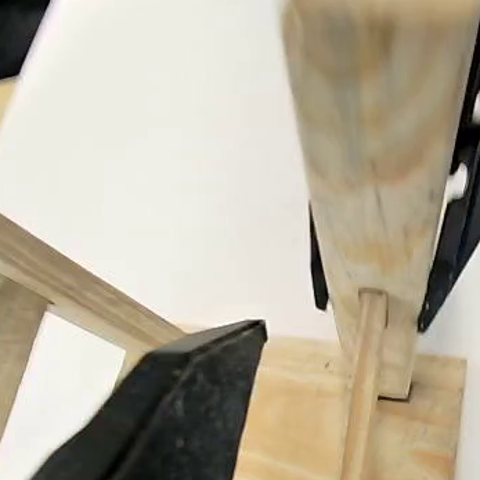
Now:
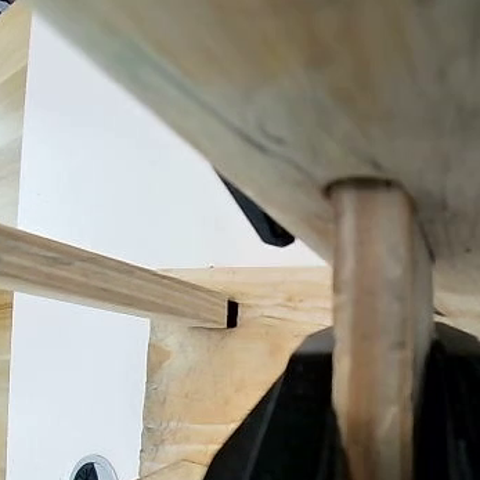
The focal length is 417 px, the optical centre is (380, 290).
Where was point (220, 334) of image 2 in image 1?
hidden
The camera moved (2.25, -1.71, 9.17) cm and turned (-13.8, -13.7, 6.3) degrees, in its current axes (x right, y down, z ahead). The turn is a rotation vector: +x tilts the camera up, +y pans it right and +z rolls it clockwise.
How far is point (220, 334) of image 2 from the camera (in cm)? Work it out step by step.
Match in image 1: hidden, so can't triangulate
Depth by eye ≈ 21.6 cm
